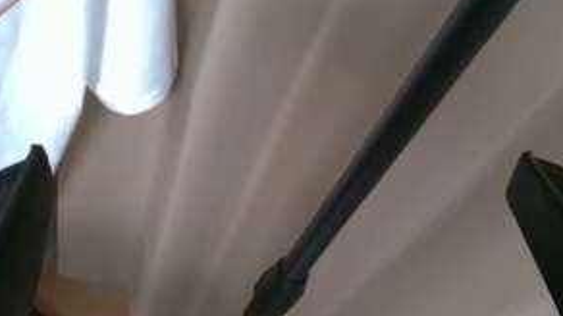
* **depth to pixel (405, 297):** 76.4 cm
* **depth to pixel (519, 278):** 62.3 cm
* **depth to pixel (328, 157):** 68.5 cm
